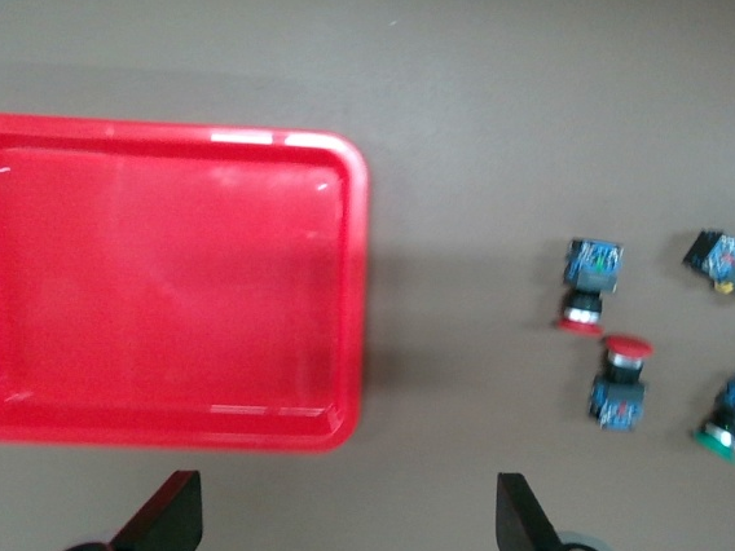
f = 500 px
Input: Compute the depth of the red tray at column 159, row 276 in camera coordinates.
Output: The camera is 427 mm from the red tray at column 159, row 276.
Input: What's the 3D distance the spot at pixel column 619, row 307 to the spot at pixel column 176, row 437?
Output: About 401 mm, straight-line.
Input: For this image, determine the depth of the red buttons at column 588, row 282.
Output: 405 mm or so.
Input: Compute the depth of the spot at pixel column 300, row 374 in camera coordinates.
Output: 443 mm from the camera.
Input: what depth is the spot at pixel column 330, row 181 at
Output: Maybe 415 mm.
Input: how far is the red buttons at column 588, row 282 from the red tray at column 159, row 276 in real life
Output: About 357 mm.
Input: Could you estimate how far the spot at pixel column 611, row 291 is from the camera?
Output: Its depth is about 405 mm.
